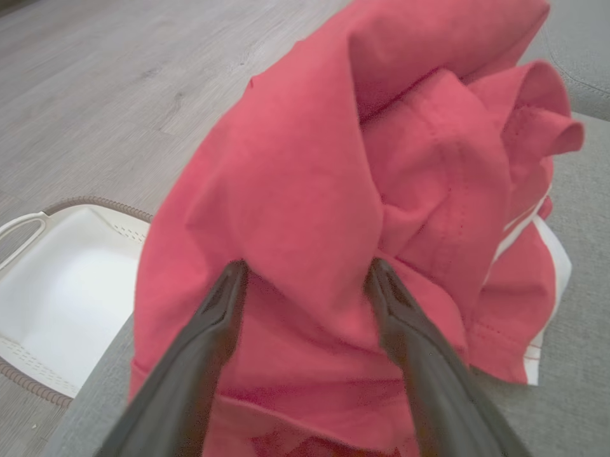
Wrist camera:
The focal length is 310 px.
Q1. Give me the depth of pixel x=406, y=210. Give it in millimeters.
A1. 99

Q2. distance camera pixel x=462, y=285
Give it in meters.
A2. 0.105

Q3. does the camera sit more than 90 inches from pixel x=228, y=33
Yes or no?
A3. no

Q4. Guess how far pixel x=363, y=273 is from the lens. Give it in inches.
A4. 3.7

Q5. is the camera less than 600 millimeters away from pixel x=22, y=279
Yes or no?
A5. yes

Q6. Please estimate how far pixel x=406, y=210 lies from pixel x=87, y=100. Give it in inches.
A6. 43.5

